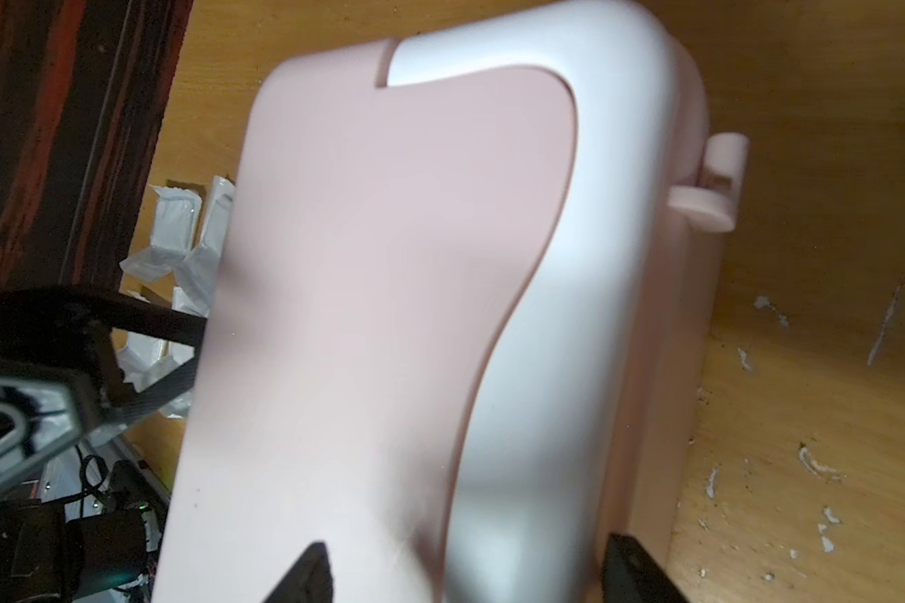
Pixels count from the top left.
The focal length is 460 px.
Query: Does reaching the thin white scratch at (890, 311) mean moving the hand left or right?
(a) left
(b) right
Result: b
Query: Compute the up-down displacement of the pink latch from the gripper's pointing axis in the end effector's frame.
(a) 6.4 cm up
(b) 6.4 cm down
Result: a
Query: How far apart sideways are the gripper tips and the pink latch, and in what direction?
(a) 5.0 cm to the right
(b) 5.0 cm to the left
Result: a
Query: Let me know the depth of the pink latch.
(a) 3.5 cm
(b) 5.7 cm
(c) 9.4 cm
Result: c
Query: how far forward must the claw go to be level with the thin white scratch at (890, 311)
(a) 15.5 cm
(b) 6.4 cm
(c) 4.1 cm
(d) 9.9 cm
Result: d
